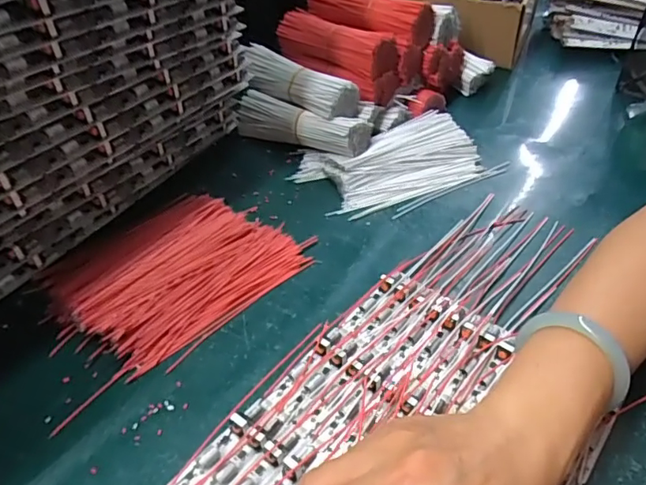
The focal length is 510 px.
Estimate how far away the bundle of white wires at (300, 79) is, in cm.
52.1
